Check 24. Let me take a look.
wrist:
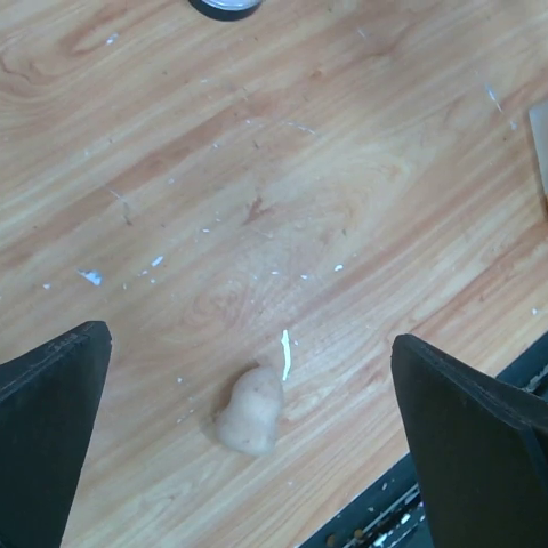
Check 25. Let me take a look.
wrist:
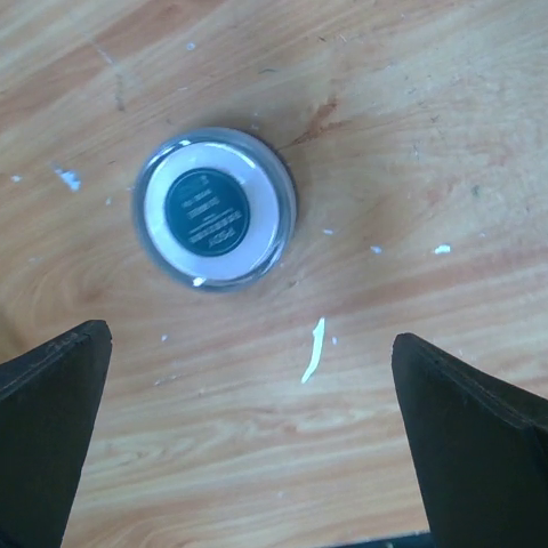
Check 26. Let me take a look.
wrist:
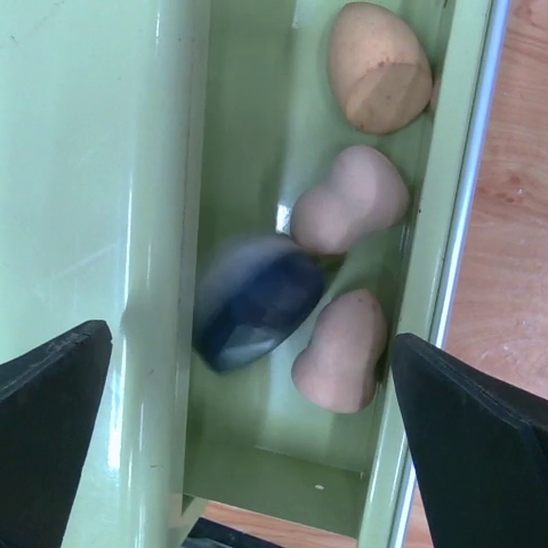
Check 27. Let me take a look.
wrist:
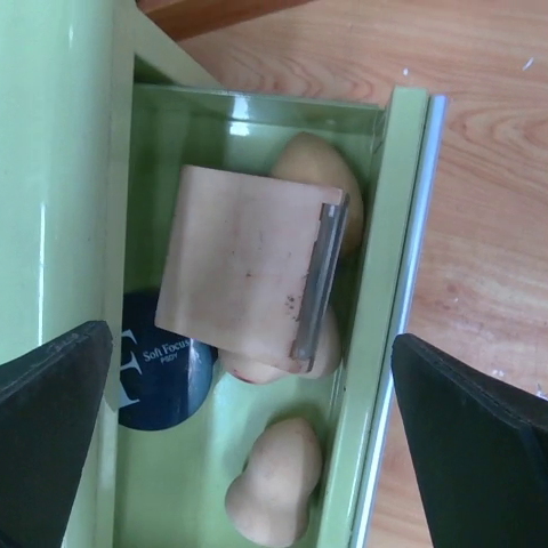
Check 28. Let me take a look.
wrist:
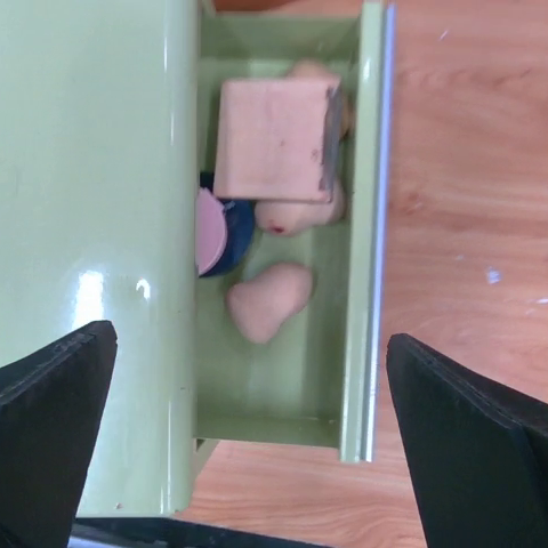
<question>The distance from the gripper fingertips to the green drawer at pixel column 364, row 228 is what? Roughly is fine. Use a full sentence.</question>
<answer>From the end effector fingertips to the green drawer at pixel column 364, row 228 it is 13 centimetres.</answer>
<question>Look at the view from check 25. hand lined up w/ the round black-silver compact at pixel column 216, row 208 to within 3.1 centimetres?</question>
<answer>yes</answer>
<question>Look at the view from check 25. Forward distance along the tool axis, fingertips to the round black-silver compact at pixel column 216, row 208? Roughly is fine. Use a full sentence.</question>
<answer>The approach depth from the fingertips to the round black-silver compact at pixel column 216, row 208 is about 6 centimetres.</answer>
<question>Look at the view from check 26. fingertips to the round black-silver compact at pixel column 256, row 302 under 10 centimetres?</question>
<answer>yes</answer>
